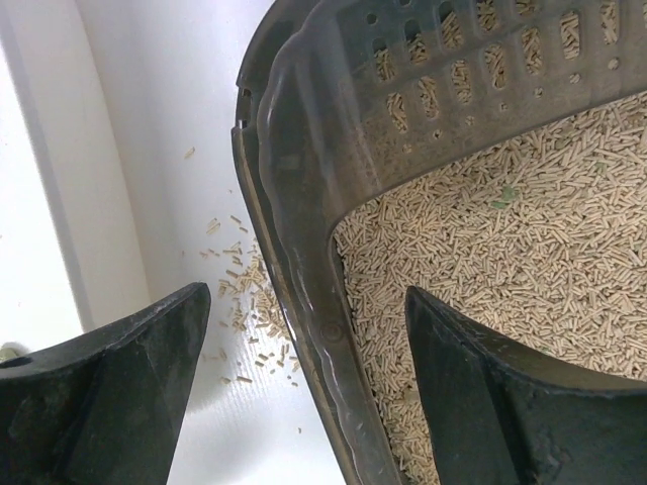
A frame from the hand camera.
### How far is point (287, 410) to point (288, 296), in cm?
Approximately 13.3 cm.

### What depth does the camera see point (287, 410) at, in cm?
Roughly 25.2 cm from the viewpoint.

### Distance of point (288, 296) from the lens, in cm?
Looks like 15.1 cm.

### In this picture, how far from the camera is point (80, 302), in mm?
The camera is 157 mm from point (80, 302).

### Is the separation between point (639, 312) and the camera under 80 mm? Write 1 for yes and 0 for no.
0

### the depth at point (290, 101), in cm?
About 12.3 cm.

